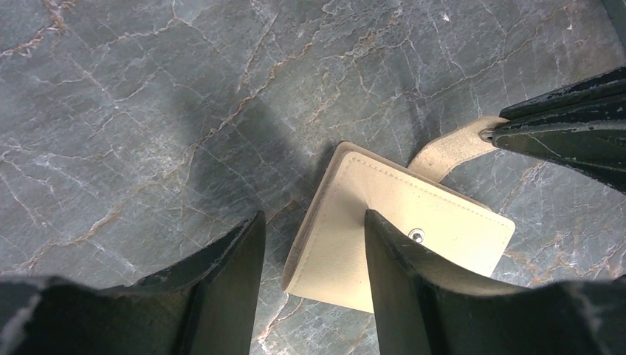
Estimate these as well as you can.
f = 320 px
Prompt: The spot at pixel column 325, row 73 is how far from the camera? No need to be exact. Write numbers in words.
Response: One hundred forty-five millimetres

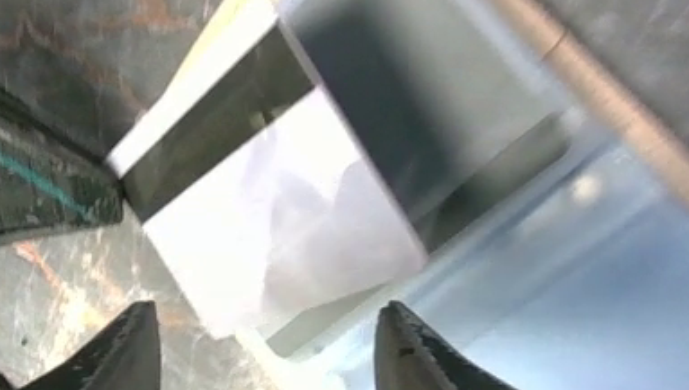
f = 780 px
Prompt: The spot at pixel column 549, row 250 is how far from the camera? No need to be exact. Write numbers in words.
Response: One hundred fifty-six millimetres

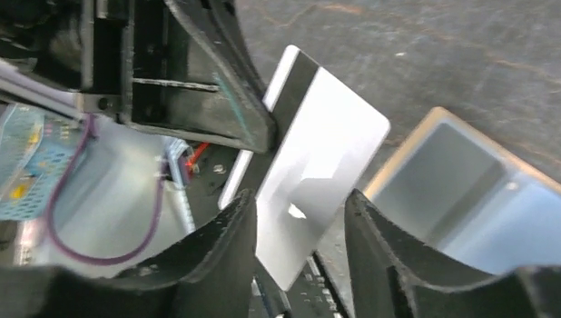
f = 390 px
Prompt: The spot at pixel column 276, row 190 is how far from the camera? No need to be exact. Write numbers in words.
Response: One hundred sixty-four millimetres

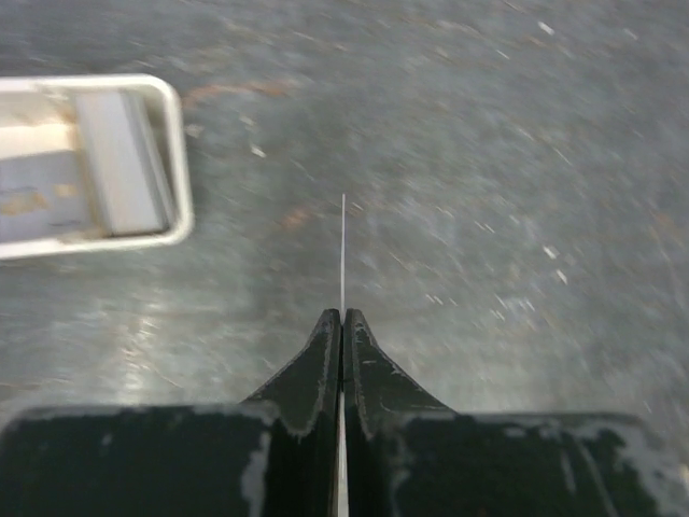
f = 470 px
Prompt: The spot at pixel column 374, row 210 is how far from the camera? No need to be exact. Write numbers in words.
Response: Three hundred seventy millimetres

